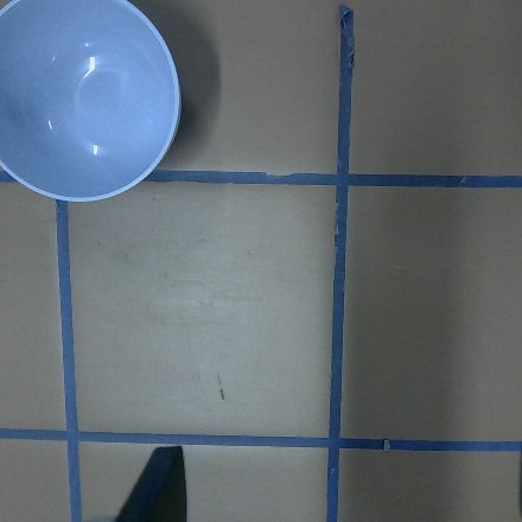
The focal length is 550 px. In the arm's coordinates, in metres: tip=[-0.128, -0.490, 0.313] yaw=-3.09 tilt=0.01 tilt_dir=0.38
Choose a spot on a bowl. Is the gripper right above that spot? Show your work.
Bowl: at (77, 95)
Going straight down, the gripper lands at: (328, 280)
Offset right in the image ≈ -0.202 m
Offset up in the image ≈ 0.159 m
Image right, in the arm's axes = (cos(yaw), sin(yaw)) = (cos(-3.09), sin(-3.09)) = (-0.999, -0.052)
Image up, in the arm's axes = (-sin(yaw), cos(yaw)) = (0.052, -0.999)
Move = offset right × image right + offset up × image up = -0.202 × (-0.999, -0.052) + 0.159 × (0.052, -0.999) = (0.210, -0.148) m
New position = tip + move = (-0.128, -0.490) + (0.210, -0.148) = (0.082, -0.638) m
Length of the move = √(0.210² + (-0.148)²) = 0.257 m
Lined up (within 0.02 m)? 0.257 ≥ 0.02, so no
